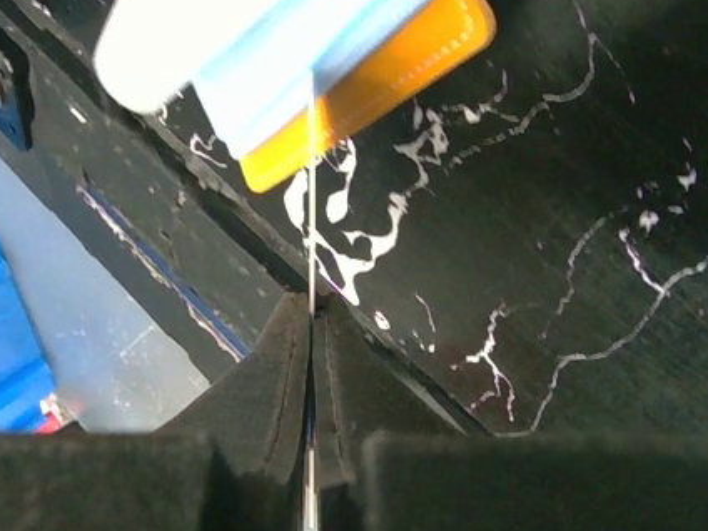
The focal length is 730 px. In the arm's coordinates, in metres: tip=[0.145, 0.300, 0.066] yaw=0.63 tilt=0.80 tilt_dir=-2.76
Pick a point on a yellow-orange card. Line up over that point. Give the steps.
Yellow-orange card: at (446, 34)
Going straight down, the gripper lands at: (466, 185)
Offset right in the picture ≈ -0.001 m
Offset up in the picture ≈ 0.046 m
Picture right, in the arm's axes = (cos(yaw), sin(yaw)) = (cos(0.63), sin(0.63)) = (0.808, 0.589)
Picture up, in the arm's axes = (-sin(yaw), cos(yaw)) = (-0.589, 0.808)
Move = offset right * picture right + offset up * picture up = -0.001 * (0.808, 0.589) + 0.046 * (-0.589, 0.808) = (-0.028, 0.037) m
Goal = tip + move = (0.145, 0.300) + (-0.028, 0.037) = (0.117, 0.337) m
Distance to move = sqrt((-0.028)^2 + 0.037^2) = 0.046 m
Lined up before moving (within 0.02 m)? 0.046 >= 0.02, so no
